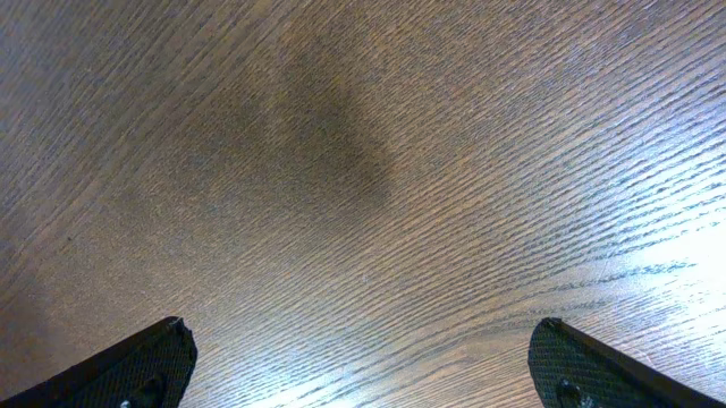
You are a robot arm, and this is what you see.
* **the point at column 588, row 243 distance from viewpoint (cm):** 14.7
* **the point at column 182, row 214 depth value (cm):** 18.7
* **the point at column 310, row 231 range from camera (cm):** 17.4
